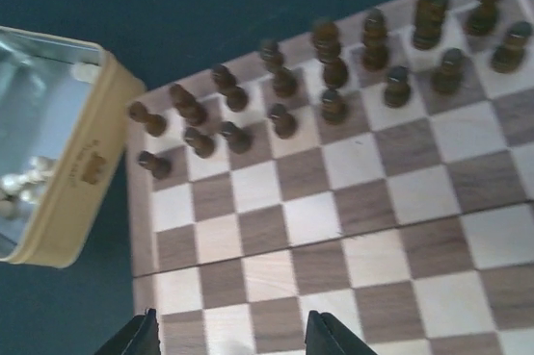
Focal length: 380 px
Going 6 cm along the direction the fingers point: short of the board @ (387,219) still? Write 1 for yes and 0 for no.
Answer: 1
Left or right of the claw is the board?
Answer: right
